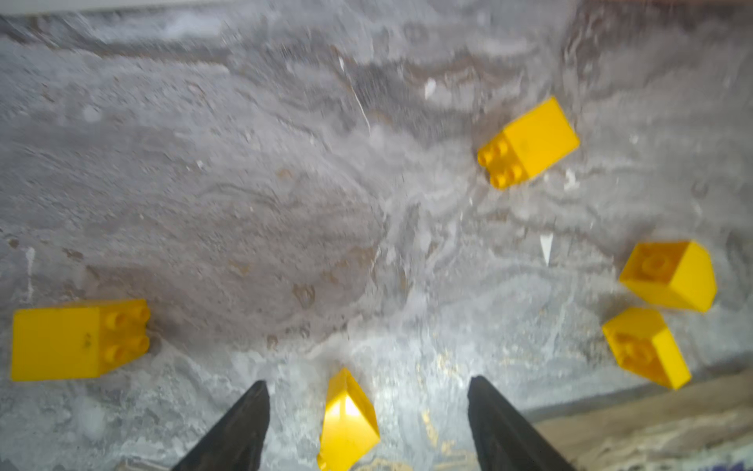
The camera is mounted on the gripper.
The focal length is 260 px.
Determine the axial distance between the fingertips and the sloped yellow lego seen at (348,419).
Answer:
The sloped yellow lego seen at (348,419): 2.3 cm.
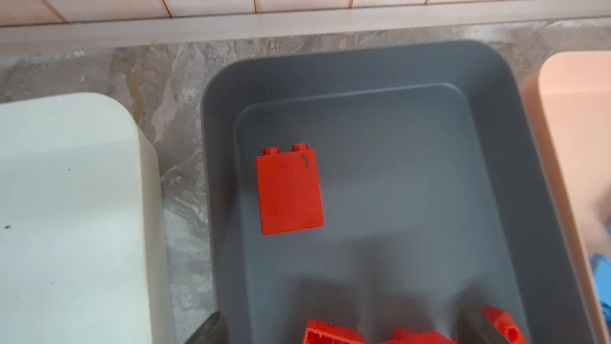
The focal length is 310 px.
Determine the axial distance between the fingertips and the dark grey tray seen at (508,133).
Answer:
The dark grey tray seen at (508,133): 12.0 cm.
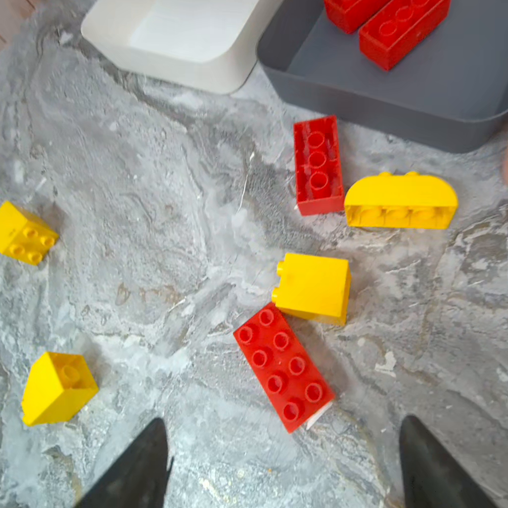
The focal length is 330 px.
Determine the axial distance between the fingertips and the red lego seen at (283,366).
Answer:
The red lego seen at (283,366): 8.2 cm.
